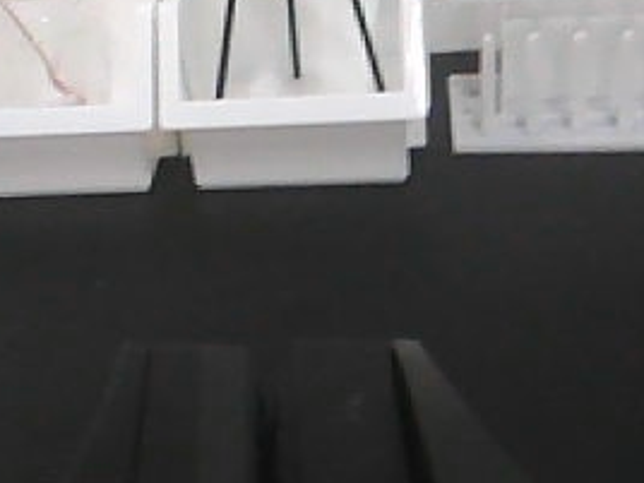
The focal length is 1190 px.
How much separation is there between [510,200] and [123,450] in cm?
61.3

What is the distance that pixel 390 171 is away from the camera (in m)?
0.718

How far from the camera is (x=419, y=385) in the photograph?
108 millimetres

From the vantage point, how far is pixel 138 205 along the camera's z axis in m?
0.718

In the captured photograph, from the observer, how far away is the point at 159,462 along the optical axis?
0.095 meters

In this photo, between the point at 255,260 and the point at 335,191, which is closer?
the point at 255,260

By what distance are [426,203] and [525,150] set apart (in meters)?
0.088

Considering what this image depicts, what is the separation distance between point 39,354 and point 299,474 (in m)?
0.517

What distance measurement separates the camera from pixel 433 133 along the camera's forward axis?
2.547 ft

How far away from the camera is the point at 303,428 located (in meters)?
0.102

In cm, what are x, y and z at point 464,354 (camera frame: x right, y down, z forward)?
(6.7, 5.3, 57.6)

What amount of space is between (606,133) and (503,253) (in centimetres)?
14.5

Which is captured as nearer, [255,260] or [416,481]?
[416,481]

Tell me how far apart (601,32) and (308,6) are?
0.675ft

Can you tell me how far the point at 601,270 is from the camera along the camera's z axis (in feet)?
2.071

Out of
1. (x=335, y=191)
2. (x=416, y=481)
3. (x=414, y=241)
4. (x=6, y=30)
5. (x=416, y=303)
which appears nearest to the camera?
(x=416, y=481)

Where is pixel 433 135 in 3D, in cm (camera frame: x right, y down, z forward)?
(7.2, -6.9, 77.3)

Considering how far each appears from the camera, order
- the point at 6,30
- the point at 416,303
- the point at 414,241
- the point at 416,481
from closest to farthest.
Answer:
the point at 416,481 → the point at 416,303 → the point at 414,241 → the point at 6,30

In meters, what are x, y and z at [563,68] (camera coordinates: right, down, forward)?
(0.152, -0.109, 0.752)

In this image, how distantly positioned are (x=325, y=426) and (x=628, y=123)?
681 millimetres

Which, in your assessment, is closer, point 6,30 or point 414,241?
point 414,241

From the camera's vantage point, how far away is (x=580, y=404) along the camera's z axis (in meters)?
0.542

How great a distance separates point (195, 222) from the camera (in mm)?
695
